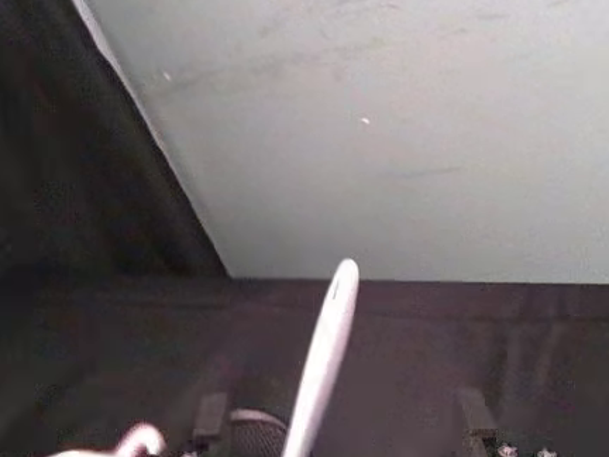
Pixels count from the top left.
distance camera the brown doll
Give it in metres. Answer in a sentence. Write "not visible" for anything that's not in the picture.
not visible
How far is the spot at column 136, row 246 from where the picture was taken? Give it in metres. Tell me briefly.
Roughly 1.035 metres.
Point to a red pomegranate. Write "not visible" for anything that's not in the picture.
not visible
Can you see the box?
no
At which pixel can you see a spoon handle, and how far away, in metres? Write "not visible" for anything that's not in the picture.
column 322, row 373, 0.195 metres
